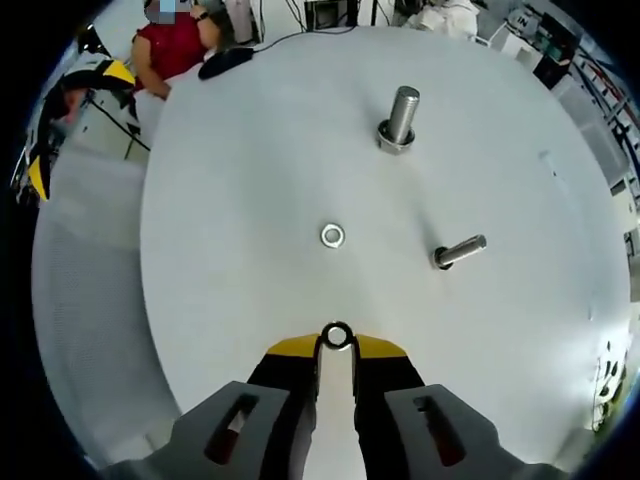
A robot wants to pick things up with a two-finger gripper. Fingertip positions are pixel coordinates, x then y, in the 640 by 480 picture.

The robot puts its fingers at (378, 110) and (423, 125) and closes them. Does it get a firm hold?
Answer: Yes

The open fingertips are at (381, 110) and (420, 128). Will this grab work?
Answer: Yes

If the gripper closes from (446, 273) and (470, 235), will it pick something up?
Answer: Yes

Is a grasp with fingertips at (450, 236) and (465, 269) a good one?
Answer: Yes

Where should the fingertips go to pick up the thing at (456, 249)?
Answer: [[446, 282], [467, 225]]

